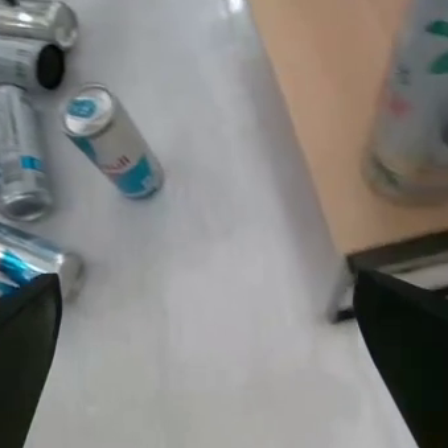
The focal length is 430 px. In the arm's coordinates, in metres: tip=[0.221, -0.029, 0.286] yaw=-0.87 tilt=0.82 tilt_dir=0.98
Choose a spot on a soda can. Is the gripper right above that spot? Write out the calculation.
Soda can: at (98, 126)
Spot straight below the gripper: (276, 380)
Offset right in the picture ≈ -0.111 m
Offset up in the picture ≈ 0.183 m
Picture right, in the arm's axes = (cos(yaw), sin(yaw)) = (cos(-0.87), sin(-0.87)) = (0.645, -0.764)
Picture up, in the arm's axes = (-sin(yaw), cos(yaw)) = (0.764, 0.645)
Move = offset right · picture right + offset up · picture up = -0.111 · (0.645, -0.764) + 0.183 · (0.764, 0.645) = (0.068, 0.203) m
New position = tip + move = (0.221, -0.029) + (0.068, 0.203) = (0.289, 0.174) m
Distance to move = √(0.068² + 0.203²) = 0.214 m
Lined up (within 0.02 m)? 0.214 ≥ 0.02, so no
